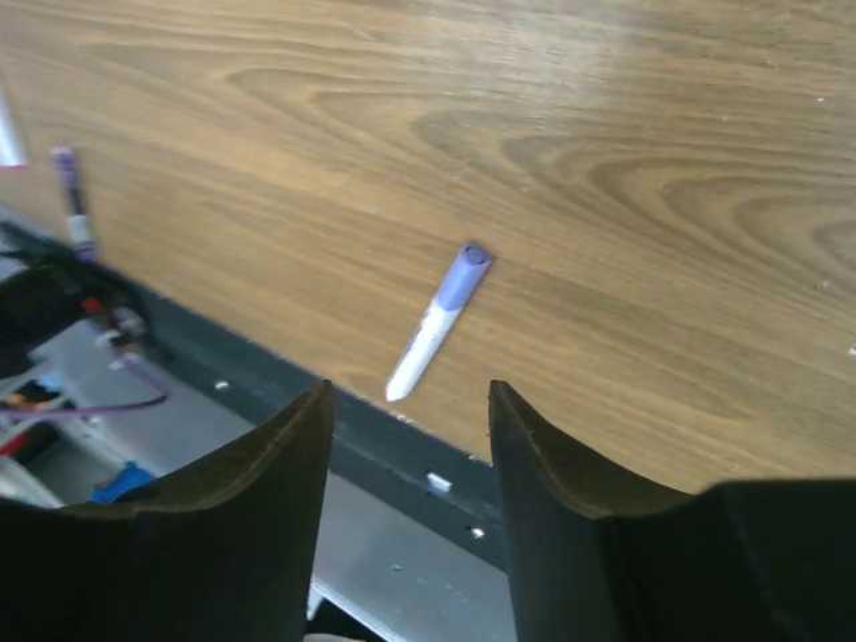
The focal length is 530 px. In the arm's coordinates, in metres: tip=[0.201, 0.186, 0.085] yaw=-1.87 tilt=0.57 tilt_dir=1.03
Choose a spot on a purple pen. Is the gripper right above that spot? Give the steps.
Purple pen: pixel (474, 260)
Going straight down, the gripper lands at: (521, 258)
Offset right in the image ≈ -0.016 m
Offset up in the image ≈ -0.003 m
Image right, in the arm's axes = (cos(yaw), sin(yaw)) = (cos(-1.87), sin(-1.87)) = (-0.295, -0.956)
Image up, in the arm's axes = (-sin(yaw), cos(yaw)) = (0.956, -0.295)
Move = offset right × image right + offset up × image up = -0.016 × (-0.295, -0.956) + (-0.003) × (0.956, -0.295) = (0.002, 0.016) m
Target = tip + move = (0.201, 0.186) + (0.002, 0.016) = (0.203, 0.202) m
Distance to move = √(0.002² + 0.016²) = 0.016 m
Lined up (within 0.02 m)? 0.016 < 0.02, so yes
